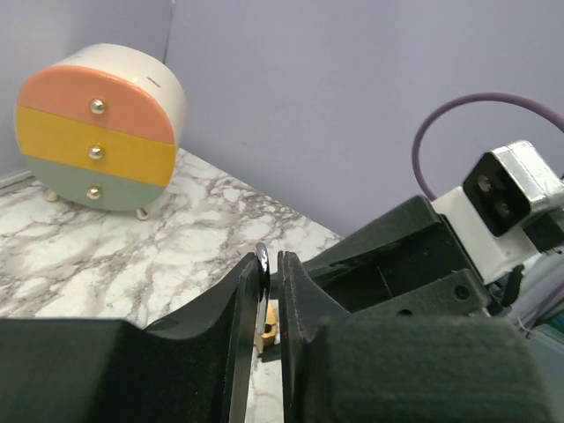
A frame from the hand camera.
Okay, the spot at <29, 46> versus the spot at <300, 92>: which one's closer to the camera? the spot at <29, 46>
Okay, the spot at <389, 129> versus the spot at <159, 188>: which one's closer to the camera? the spot at <159, 188>
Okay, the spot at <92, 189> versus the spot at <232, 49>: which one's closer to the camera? the spot at <92, 189>
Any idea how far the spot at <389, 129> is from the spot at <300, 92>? 21.0 centimetres
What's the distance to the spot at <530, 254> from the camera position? 19.2 centimetres
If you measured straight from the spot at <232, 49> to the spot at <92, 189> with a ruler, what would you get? 43.8 centimetres
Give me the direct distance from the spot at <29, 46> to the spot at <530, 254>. 70.2 centimetres
